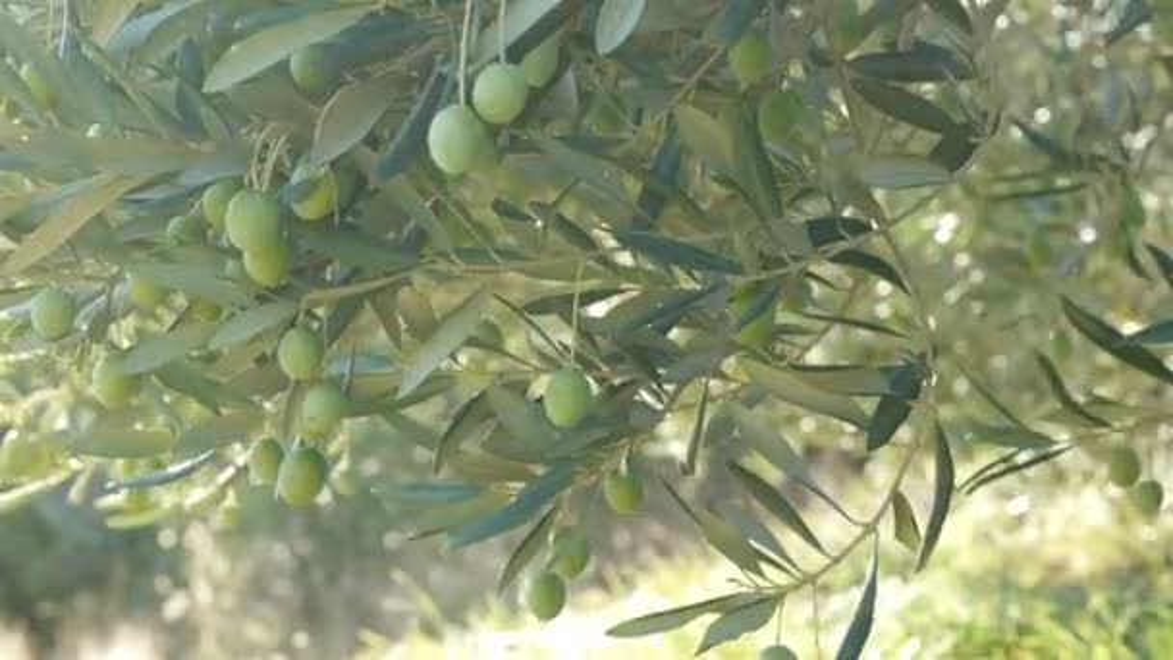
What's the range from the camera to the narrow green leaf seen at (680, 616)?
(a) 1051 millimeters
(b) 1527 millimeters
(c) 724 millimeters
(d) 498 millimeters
(a) 1051 millimeters
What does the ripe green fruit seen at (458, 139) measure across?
20 millimeters
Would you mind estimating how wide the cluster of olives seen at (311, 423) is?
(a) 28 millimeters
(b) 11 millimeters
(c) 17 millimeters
(a) 28 millimeters
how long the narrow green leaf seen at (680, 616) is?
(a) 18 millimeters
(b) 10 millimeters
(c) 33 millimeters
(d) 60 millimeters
(d) 60 millimeters
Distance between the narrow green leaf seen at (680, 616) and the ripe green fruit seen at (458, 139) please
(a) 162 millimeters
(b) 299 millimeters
(b) 299 millimeters
